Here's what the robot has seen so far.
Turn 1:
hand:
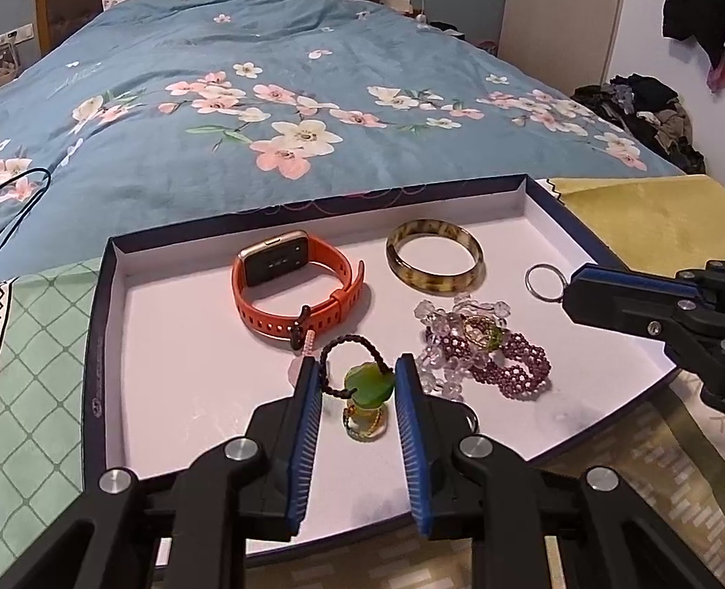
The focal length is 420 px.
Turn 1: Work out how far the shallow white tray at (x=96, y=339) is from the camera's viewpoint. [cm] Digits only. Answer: 17.1
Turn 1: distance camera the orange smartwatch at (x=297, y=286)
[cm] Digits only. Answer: 24.2
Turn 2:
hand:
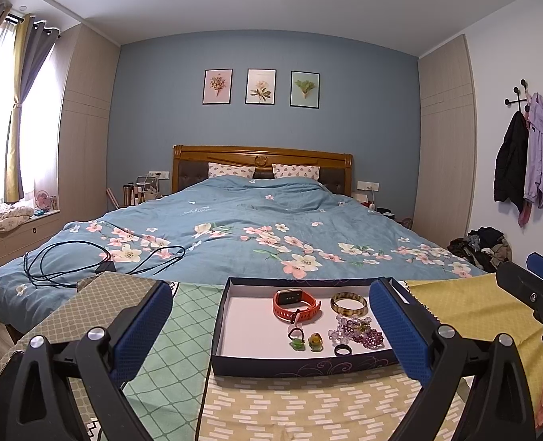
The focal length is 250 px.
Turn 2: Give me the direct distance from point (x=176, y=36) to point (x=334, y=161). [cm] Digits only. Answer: 232.1
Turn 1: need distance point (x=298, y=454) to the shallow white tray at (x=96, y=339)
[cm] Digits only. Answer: 14.2
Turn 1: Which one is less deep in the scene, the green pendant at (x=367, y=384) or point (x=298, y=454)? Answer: point (x=298, y=454)
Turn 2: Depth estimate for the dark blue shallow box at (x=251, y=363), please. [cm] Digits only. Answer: 22.0
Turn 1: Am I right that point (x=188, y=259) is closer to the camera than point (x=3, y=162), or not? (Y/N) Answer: Y
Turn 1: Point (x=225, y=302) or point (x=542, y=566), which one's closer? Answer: point (x=542, y=566)
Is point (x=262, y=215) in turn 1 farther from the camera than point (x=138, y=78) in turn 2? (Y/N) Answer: N
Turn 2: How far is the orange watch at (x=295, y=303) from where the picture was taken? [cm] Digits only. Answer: 38.3
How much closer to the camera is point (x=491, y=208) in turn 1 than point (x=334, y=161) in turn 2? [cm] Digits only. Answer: 204.2
